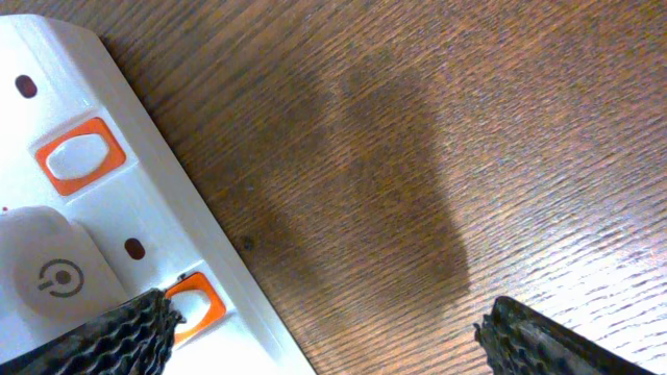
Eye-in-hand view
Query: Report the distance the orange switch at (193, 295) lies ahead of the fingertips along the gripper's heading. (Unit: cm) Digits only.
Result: 0.6
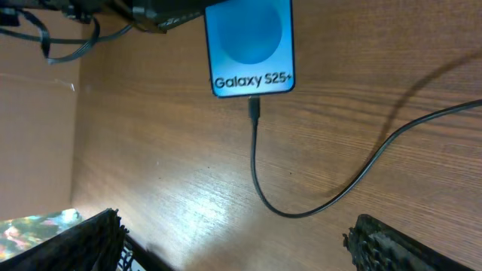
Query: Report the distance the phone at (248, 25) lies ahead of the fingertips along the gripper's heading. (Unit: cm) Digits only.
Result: 15.4
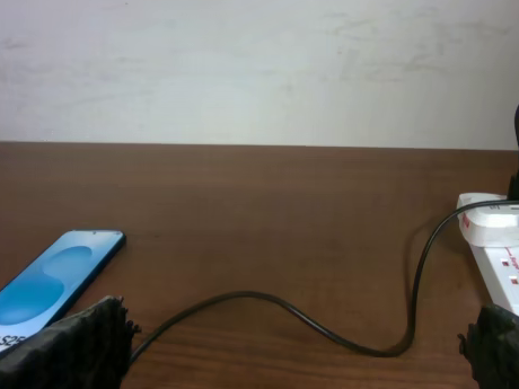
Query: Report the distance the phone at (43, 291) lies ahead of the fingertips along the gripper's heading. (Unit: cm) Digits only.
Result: 18.7
